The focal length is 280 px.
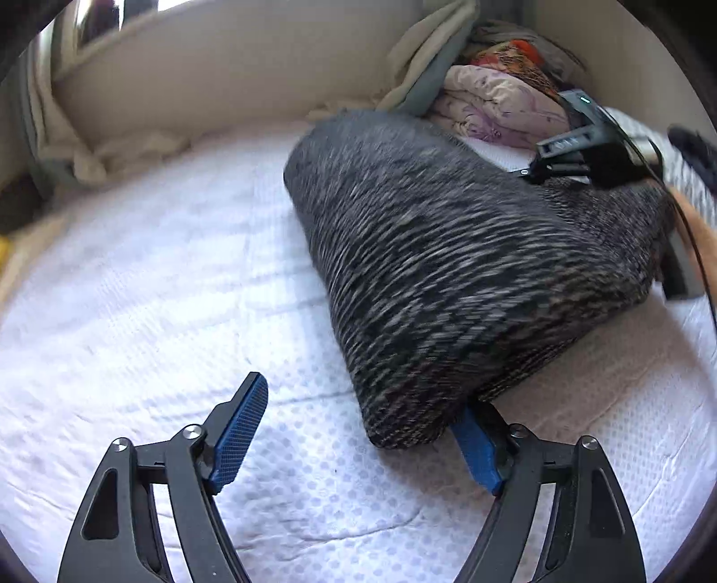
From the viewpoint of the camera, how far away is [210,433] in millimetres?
71

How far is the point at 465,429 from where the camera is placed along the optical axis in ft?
0.279

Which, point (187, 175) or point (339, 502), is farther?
point (187, 175)

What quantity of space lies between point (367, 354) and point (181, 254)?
0.256 m

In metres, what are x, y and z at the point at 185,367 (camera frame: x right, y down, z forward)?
(-0.110, 0.041, 0.155)

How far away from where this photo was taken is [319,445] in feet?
0.406

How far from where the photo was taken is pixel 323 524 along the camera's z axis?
0.094m

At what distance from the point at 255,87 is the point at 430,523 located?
0.953 m

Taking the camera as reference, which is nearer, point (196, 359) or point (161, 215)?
point (196, 359)

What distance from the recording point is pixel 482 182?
9.2cm

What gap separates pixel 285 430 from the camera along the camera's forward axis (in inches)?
5.09

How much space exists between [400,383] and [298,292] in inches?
5.65

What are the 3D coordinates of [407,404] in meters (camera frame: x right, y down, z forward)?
(0.017, 0.031, 0.081)

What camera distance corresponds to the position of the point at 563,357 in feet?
0.485

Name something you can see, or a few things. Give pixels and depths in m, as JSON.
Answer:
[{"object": "bed", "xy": [157, 292], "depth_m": 0.210}]

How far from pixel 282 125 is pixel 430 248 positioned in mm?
815

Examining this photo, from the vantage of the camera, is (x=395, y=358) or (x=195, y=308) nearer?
(x=395, y=358)

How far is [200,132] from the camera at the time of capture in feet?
2.051
